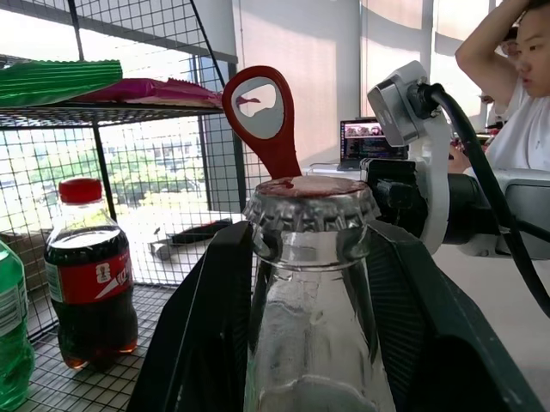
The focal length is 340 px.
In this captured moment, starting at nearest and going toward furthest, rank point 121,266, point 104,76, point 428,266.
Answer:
point 428,266 < point 104,76 < point 121,266

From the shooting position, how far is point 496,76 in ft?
3.132

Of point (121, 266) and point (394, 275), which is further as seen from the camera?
point (121, 266)

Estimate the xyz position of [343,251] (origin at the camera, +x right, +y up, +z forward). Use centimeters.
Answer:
(1.6, -1.1, 8.1)

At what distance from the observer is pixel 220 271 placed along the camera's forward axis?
74 mm

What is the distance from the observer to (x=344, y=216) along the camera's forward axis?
0.079m

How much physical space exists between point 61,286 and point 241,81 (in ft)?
0.704

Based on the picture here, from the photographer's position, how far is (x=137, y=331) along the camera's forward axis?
33.1 cm

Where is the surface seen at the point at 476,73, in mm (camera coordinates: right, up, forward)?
(583, 388, 978)

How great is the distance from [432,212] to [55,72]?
0.635ft

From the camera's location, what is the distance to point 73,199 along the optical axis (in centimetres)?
25.1

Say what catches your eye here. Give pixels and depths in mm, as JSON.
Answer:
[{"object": "red crown cap", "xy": [311, 202], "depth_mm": 77}, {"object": "person", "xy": [516, 86], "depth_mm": 924}]

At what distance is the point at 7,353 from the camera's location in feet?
0.747

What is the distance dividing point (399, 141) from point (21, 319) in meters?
0.278

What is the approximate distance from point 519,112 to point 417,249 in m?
1.040

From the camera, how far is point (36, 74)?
0.133 m

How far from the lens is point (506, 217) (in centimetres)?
16.3

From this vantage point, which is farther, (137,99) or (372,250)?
(137,99)
